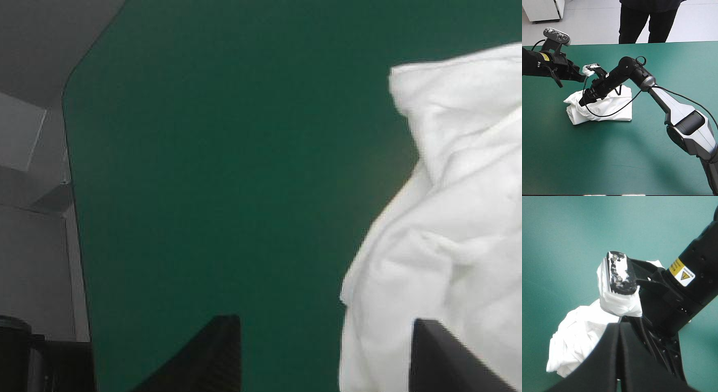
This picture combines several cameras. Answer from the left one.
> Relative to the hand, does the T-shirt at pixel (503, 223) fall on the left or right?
From what I can see, right.
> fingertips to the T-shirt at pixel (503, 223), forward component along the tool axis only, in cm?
Around 9.7 centimetres to go.
